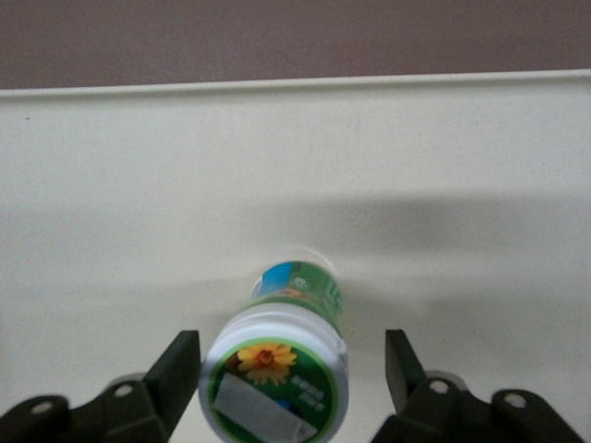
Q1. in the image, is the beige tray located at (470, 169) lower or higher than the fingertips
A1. The beige tray located at (470, 169) is higher in the image.

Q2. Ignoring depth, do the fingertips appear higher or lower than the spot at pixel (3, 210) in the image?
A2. The fingertips are lower in the image.

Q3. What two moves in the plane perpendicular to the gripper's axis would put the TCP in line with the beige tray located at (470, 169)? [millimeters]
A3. You'd move 91 millimeters right and 68 millimeters up.

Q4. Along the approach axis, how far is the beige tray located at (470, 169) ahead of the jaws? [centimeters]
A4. Looks like 5.6 centimeters.

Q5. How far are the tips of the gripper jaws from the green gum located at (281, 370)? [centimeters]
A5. 2.4 centimeters from the fingertips.

